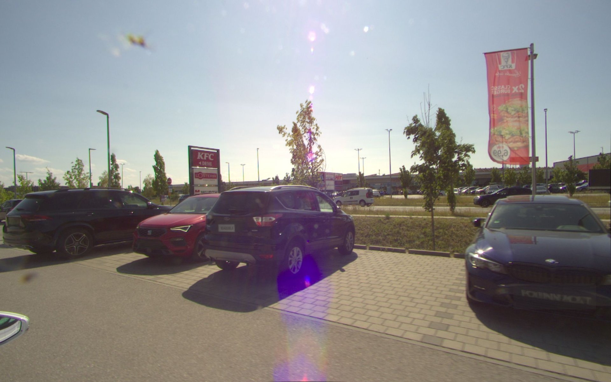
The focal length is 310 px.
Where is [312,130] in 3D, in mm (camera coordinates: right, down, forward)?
(312, -3012, 14779)

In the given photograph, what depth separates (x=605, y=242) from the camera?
381cm

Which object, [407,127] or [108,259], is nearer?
[108,259]

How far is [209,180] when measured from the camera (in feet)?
69.8

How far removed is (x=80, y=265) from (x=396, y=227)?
12.8 meters

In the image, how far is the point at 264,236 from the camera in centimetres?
519

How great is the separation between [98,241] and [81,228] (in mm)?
574

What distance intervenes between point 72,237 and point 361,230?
12.1 meters

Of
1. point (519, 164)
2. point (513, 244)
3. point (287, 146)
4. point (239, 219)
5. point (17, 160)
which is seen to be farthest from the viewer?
point (17, 160)

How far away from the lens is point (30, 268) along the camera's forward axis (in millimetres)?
6782

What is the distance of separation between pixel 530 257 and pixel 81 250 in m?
9.61

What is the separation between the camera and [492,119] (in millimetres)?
11197

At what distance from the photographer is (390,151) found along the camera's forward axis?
159ft

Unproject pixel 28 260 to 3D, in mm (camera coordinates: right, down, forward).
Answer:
(-6776, 1504, 7622)

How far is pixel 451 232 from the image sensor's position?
14.2 metres

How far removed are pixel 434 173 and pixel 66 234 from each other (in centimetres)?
1176

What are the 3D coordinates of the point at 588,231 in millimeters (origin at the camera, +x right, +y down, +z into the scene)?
(3873, 463, 4281)

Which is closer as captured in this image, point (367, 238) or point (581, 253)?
point (581, 253)

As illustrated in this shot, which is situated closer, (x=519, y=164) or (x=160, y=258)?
(x=160, y=258)

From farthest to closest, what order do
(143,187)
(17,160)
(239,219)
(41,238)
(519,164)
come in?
(143,187)
(17,160)
(519,164)
(41,238)
(239,219)

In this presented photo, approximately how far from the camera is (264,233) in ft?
17.2

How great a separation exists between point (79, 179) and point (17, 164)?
4782mm

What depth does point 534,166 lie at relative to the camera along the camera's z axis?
1088 centimetres
